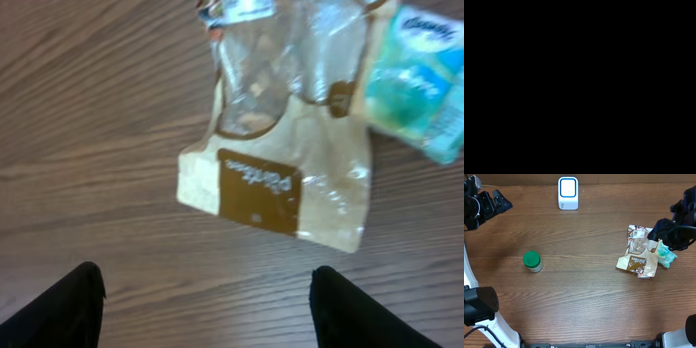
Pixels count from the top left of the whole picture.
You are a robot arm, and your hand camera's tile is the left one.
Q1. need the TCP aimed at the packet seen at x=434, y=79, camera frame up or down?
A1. It has to go up to point at the packet seen at x=434, y=79.

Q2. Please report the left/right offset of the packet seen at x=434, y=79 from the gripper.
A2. Should be 0.131 meters to the right.

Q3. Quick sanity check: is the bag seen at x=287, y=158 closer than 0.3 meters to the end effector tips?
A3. yep

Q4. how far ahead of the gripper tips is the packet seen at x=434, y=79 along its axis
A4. 0.134 meters more.

